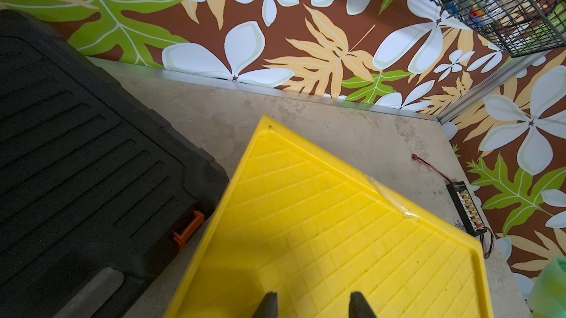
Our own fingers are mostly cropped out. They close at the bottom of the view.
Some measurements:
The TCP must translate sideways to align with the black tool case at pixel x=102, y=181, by 0.190m left.
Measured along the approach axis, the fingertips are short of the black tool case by 0.116m.
